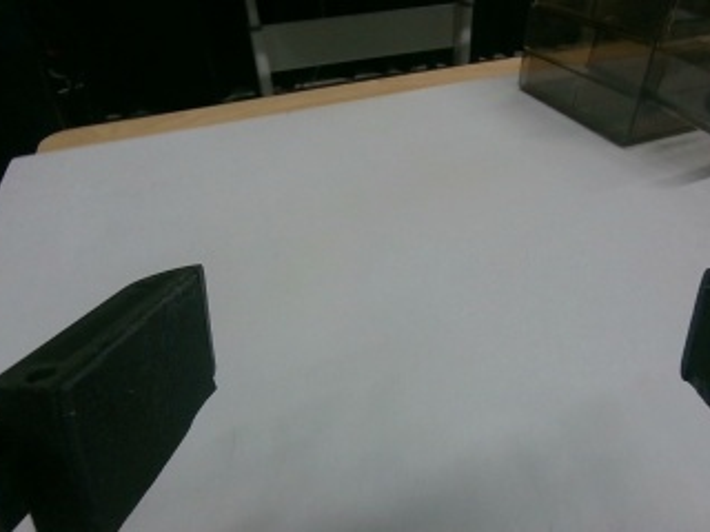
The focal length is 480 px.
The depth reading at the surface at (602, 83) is 33cm.
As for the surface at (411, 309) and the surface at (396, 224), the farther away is the surface at (396, 224).
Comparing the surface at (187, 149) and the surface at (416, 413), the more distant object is the surface at (187, 149).
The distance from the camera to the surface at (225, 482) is 17cm.
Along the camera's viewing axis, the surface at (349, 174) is 33cm out.
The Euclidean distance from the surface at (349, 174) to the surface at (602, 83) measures 19cm.
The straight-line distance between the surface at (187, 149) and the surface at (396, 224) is 19cm.
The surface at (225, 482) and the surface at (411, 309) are 11cm apart.
